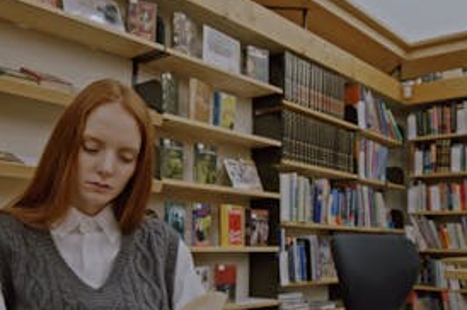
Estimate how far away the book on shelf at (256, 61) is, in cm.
302.0
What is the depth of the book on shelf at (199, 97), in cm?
268.6
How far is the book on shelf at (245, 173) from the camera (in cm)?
299.6
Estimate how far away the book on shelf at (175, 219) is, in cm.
260.4
